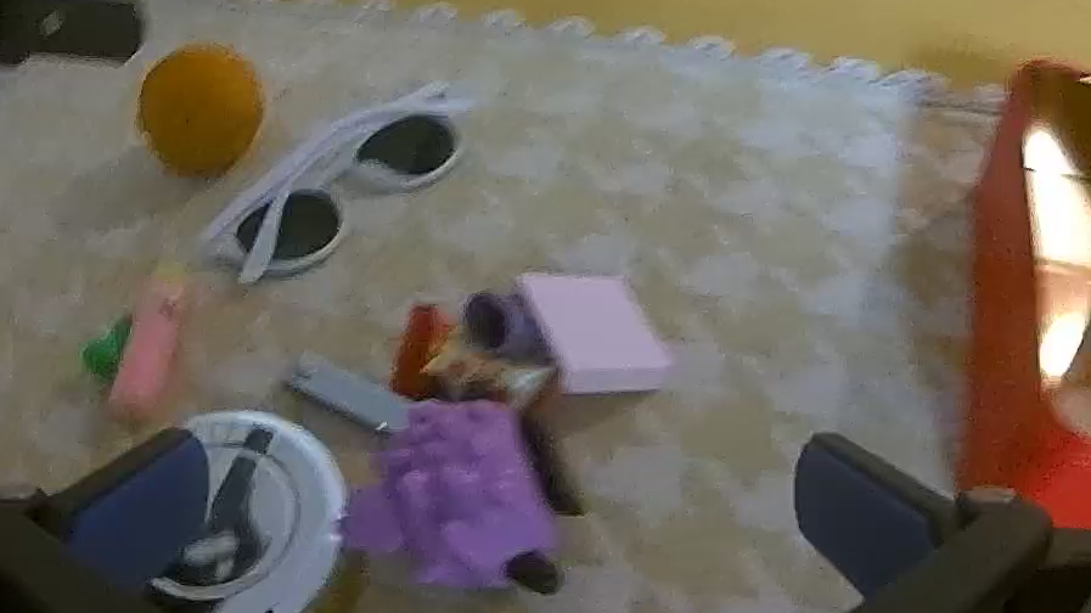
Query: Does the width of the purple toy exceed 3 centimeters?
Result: yes
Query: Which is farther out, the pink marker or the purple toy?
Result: the pink marker
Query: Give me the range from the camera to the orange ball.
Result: about 35.1 centimeters
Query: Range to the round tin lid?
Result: about 23.0 centimeters
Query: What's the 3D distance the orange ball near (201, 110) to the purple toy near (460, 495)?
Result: about 20.9 centimeters
